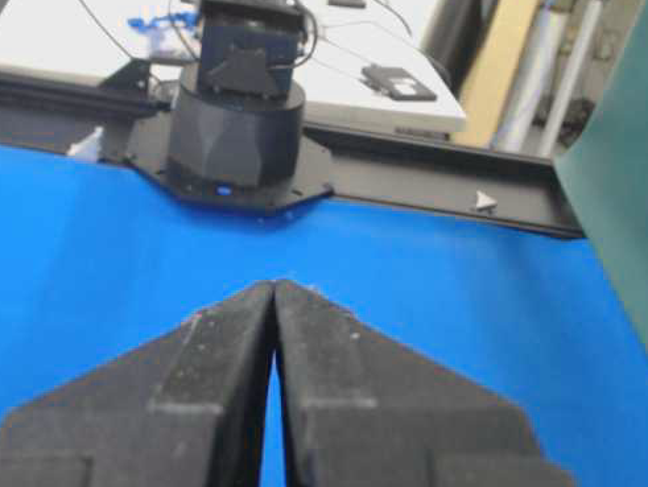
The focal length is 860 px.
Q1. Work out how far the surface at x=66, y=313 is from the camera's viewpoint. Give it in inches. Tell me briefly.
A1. 23.7 inches from the camera.

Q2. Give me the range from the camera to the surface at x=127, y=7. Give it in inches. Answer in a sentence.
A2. The depth is 51.9 inches.

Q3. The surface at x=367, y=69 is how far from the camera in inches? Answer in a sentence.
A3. I'd estimate 50.9 inches.

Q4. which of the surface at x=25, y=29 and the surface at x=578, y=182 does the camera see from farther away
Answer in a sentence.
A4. The surface at x=25, y=29 is farther.

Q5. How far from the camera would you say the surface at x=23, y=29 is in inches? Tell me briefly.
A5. Looks like 45.5 inches.

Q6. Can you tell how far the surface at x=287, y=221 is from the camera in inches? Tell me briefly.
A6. 31.1 inches, roughly.

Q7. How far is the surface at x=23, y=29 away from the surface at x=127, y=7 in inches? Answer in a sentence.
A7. They're about 8.2 inches apart.

